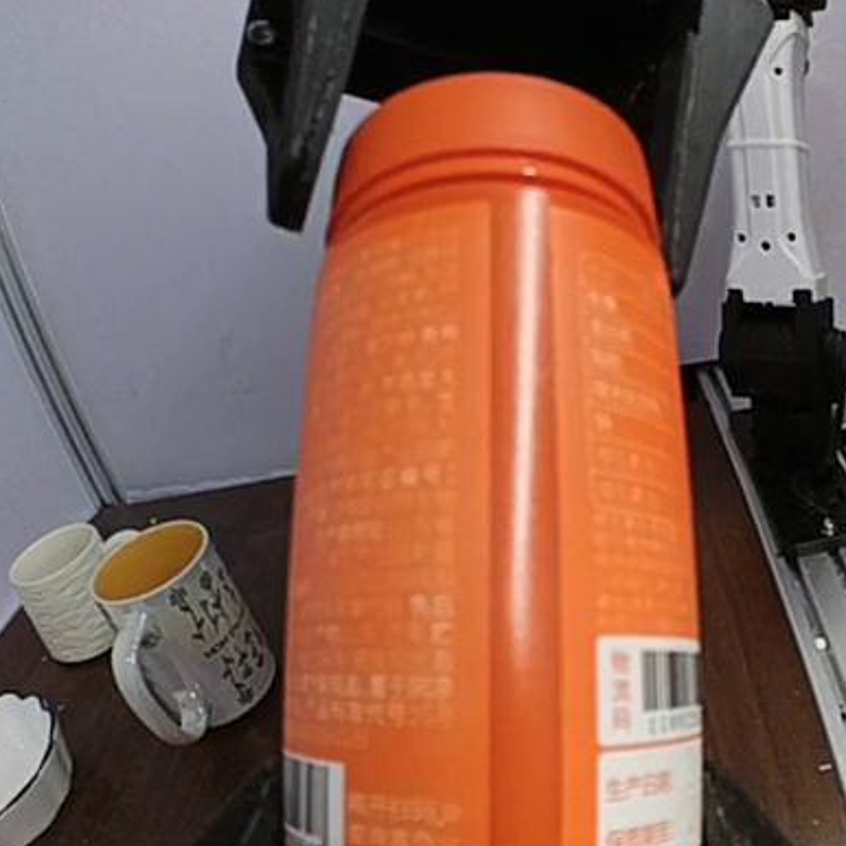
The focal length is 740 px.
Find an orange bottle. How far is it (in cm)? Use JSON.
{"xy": [494, 735], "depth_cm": 6.4}
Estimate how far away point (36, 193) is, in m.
0.71
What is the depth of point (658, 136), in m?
0.13
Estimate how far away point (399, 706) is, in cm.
6.7
